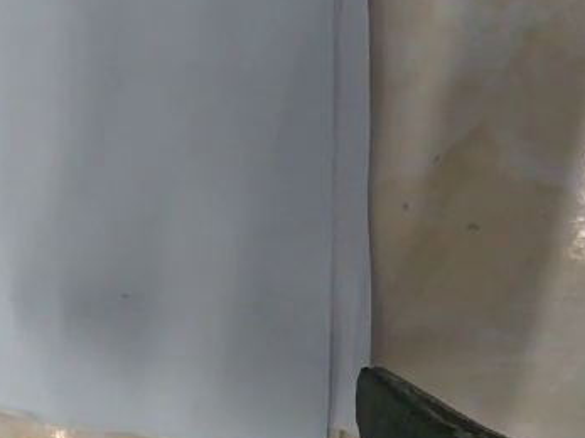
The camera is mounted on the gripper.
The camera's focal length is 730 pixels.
Please report the distance between the lens and the spot at pixel [420, 267].
Approximately 5.8 in

how far away is the spot at pixel [46, 383] from the camera in this shot
Approximately 6.8 in

Say whether the spot at pixel [408, 125] sits closer to the lens than the spot at pixel [177, 357] does. Write 1 for yes and 0 for no.
1

Tell me the distance between the spot at pixel [177, 357] and the spot at pixel [59, 73].
Approximately 2.7 in

